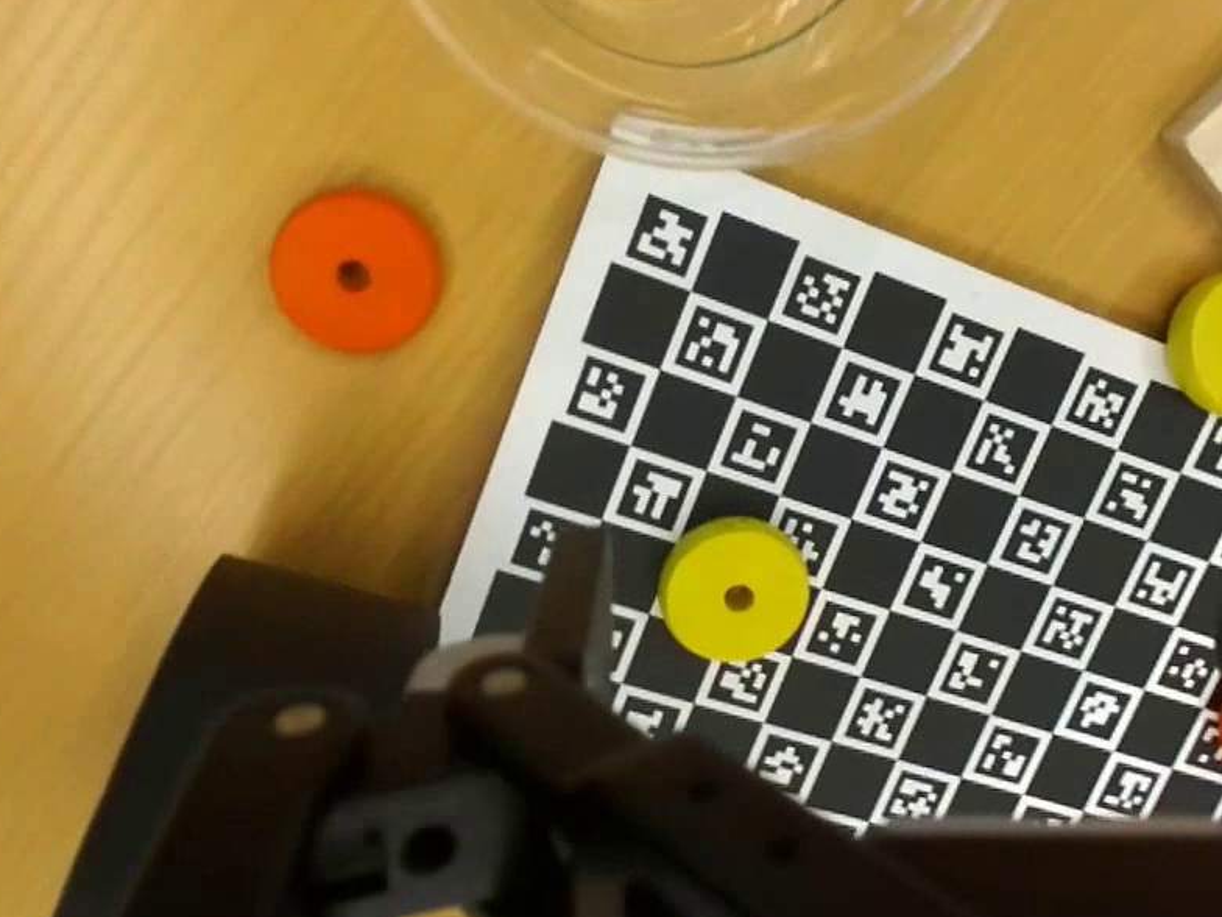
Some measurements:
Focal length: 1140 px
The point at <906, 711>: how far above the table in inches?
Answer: 0.6
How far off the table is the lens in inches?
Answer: 10.6
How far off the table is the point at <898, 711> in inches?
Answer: 0.6
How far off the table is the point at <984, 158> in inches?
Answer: 0.0
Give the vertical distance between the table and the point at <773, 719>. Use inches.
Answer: 0.6
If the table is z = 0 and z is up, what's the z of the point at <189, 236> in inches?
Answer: 0.0
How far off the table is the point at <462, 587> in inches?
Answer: 0.6
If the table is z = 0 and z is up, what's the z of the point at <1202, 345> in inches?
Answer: 0.7
